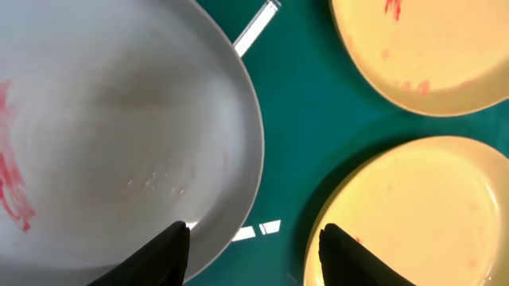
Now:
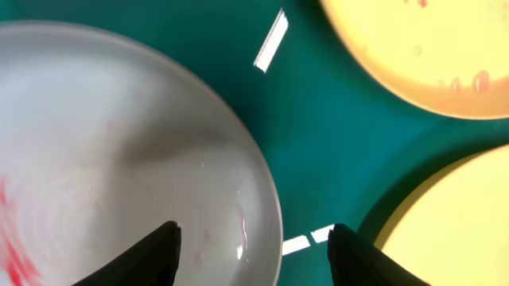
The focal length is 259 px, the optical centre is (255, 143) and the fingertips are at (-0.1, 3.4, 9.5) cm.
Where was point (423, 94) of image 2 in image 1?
[384, 87]
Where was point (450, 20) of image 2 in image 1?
[412, 36]
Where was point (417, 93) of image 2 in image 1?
[380, 85]
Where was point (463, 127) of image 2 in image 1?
[404, 121]
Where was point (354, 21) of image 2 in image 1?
[347, 16]
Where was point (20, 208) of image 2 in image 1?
[19, 116]
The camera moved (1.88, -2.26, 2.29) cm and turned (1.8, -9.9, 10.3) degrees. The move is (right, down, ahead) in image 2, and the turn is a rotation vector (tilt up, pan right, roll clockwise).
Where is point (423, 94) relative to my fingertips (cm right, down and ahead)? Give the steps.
Match in image 1: (384, 87)
Lens distortion: small
With the camera's turn undone = (384, 87) rotated by (-1.8, 9.9, -10.3) degrees = (431, 61)
Shift in y = 61 - 94 = -33 px
Pixels from centre = 61 - 143 = -82 px
Depth = (focal length * move down - pixels from centre * move ahead) / shift = (259 * (-2.26) - (-82) * 2.29) / (-33) = (-585.34 - (-187.78)) / (-33) = -397.56 / (-33) = 12.0 cm
Right of the camera = (x - centre x) * depth / focal length = (423 - 255) * 12.0 / 259 = 7.8 cm
Down from the camera = (y - centre y) * depth / focal length = (94 - 143) * 12.0 / 259 = -2.3 cm
From the fingertips = (right, down, depth) - fingertips = (7.8, -2.3, 12.0) - (-0.1, 3.4, 9.5) = (7.9, -5.7, 2.5) cm
Would the fingertips close on that exact spot? no
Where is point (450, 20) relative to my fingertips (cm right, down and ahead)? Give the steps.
Match in image 1: (412, 36)
Lens distortion: small
With the camera's turn undone = (412, 36) rotated by (-1.8, 9.9, -10.3) degrees = (453, -1)
Shift in y = -1 - 20 = -21 px
Pixels from centre = -1 - 143 = -144 px
Depth = (focal length * move down - pixels from centre * move ahead) / shift = (259 * (-2.26) - (-144) * 2.29) / (-21) = (-585.34 - (-329.76)) / (-21) = -255.58 / (-21) = 12.2 cm
Right of the camera ~ 9.3 cm
Down from the camera ~ -5.9 cm
From the fingertips = (right, down, depth) - fingertips = (9.3, -5.9, 12.2) - (-0.1, 3.4, 9.5) = (9.4, -9.3, 2.7) cm
Would the fingertips close on that exact spot? no
